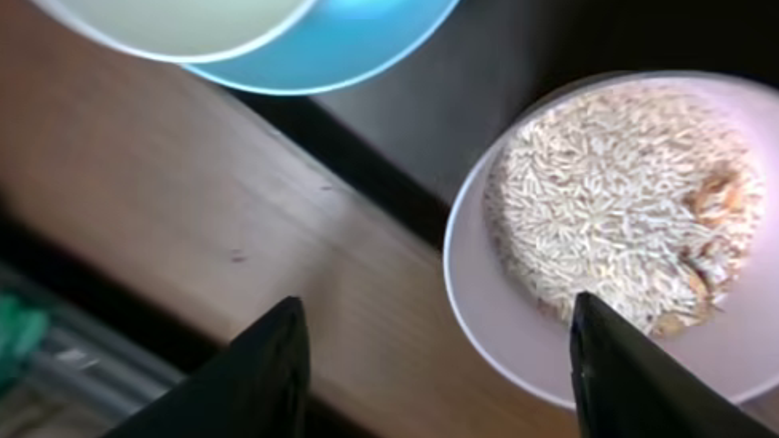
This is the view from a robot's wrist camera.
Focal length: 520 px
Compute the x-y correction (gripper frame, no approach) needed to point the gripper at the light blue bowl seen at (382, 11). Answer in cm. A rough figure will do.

2 left; 4 up

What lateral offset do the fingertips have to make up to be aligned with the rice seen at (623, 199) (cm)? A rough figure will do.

7 right

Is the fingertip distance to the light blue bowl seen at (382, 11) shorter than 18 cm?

Yes.

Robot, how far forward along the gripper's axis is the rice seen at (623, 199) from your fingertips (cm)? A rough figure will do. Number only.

10

